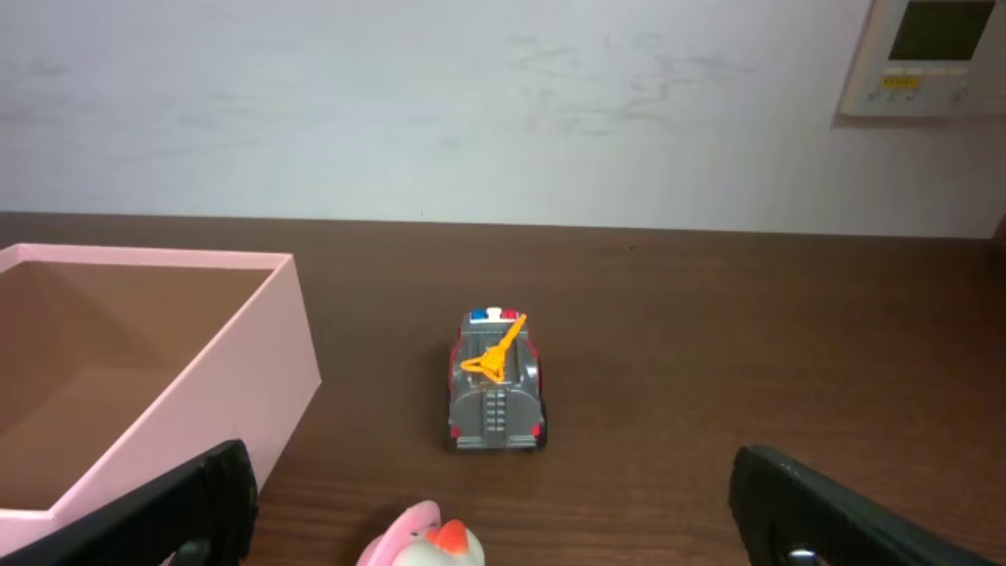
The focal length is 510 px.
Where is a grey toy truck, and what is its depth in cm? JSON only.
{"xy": [495, 382], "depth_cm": 27.4}
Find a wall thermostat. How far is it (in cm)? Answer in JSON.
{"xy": [931, 57], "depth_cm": 50.0}
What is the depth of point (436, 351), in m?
0.402
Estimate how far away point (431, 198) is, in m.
0.616
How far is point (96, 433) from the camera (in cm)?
32.2
